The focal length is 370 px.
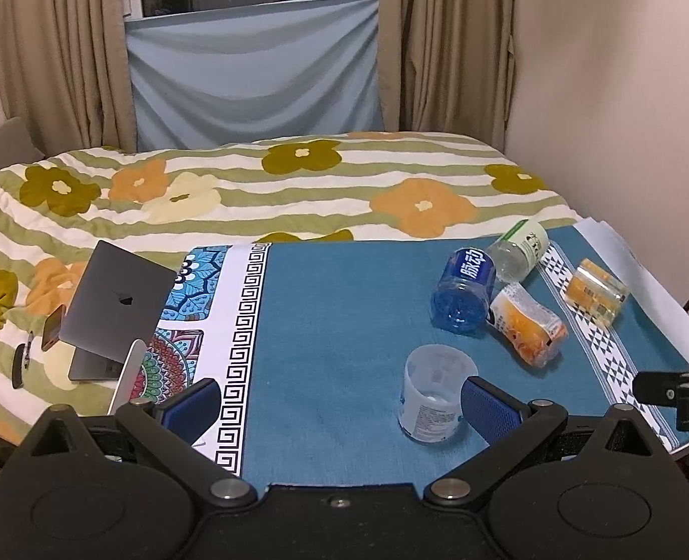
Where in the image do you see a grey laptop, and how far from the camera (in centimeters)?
(112, 304), 61.1 centimeters

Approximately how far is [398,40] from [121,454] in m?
1.56

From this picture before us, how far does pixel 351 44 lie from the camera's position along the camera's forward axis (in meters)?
1.36

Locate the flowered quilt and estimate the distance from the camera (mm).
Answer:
(298, 183), 1054 mm

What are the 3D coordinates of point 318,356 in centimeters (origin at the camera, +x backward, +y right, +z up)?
(-38.6, -2.7, -8.0)

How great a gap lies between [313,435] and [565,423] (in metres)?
0.27

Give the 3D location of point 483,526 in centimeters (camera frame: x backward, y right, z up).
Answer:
(-4.9, 2.3, -4.1)

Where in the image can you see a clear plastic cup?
[433, 399]

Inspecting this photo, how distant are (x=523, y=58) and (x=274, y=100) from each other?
106.1 cm

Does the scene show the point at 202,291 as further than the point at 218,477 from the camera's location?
Yes

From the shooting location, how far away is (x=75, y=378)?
553 mm

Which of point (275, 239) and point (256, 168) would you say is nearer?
point (275, 239)

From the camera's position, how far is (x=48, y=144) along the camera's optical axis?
1.18 m

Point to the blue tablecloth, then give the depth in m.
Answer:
[337,329], 0.415 m

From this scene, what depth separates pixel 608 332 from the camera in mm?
393

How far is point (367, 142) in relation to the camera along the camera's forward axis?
48.41 inches

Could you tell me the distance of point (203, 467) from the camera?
6.4 cm

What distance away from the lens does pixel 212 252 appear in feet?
1.73

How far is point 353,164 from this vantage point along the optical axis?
1126mm

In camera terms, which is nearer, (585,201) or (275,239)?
(275,239)

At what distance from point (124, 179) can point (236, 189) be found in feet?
1.59
